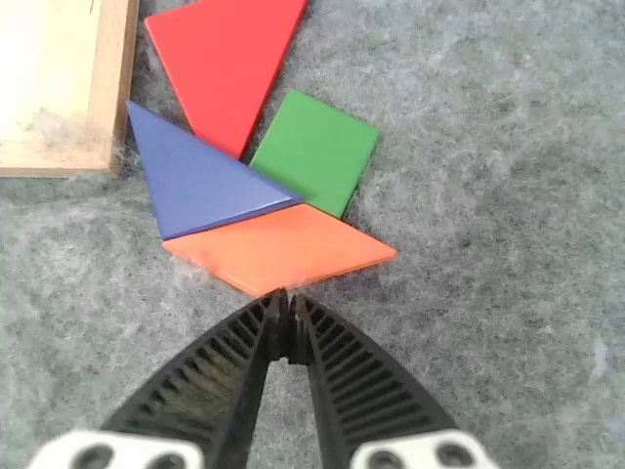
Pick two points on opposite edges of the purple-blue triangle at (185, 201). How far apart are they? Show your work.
True size ~ 3.3 cm
Opposite edges: (165, 238), (216, 148)
Apparent size = sqrt((216 - 165)**2 + (238 - 148)**2) = 103 px
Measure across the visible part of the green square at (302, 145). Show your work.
True size ~ 3.5 cm
Opposite edges: (268, 129), (359, 174)
Apparent size = sqrt((359 - 268)**2 + (174 - 129)**2) = 102 px
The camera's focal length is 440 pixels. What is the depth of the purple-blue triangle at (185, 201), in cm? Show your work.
Distance = focal length * true size / apparent size = 440 * 3.3 / 103 = 14.1 cm
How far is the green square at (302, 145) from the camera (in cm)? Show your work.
Distance = focal length * true size / apparent size = 440 * 3.5 / 102 = 15.1 cm
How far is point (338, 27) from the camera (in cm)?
16.5
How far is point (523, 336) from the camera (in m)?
0.147
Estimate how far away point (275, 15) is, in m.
0.159
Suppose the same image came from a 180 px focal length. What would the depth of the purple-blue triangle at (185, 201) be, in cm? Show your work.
Distance = focal length * true size / apparent size = 180 * 3.3 / 103 = 5.8 cm
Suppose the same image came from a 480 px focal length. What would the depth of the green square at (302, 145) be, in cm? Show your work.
Distance = focal length * true size / apparent size = 480 * 3.5 / 102 = 16.5 cm
